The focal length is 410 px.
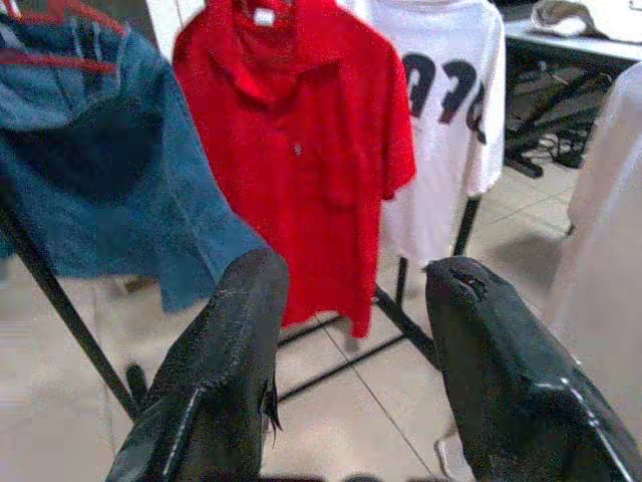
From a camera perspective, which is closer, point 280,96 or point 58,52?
point 58,52

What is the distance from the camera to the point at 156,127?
0.44m

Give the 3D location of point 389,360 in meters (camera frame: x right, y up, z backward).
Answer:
(0.161, -0.287, -0.996)

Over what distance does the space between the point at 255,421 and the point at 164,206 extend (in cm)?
49.0

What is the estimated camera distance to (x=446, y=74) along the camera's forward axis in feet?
2.10

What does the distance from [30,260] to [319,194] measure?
1.384 ft

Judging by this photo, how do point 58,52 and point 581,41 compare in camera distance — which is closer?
point 58,52

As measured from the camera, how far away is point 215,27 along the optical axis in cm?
54.6

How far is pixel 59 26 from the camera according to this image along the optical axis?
43.5 centimetres

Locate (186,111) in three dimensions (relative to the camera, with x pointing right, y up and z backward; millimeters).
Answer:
(-147, 141, -429)

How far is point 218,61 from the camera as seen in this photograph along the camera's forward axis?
0.57 meters

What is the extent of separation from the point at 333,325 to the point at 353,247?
1.463 feet

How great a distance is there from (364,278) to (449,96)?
1.121 ft

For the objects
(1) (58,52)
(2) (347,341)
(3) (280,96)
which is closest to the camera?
(1) (58,52)

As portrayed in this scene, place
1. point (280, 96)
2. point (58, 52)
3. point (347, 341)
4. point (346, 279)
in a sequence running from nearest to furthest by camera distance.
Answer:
point (58, 52), point (280, 96), point (346, 279), point (347, 341)

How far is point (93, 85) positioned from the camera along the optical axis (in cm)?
45.7

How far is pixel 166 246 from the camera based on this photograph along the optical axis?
0.54 meters

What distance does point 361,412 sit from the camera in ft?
2.96

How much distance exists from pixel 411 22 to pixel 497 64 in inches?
5.72

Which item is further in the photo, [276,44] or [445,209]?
[445,209]

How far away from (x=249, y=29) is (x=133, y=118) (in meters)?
0.21

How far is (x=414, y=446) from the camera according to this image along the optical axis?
2.752 ft

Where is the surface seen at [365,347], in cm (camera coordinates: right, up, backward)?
(10.5, -26.4, -103.3)
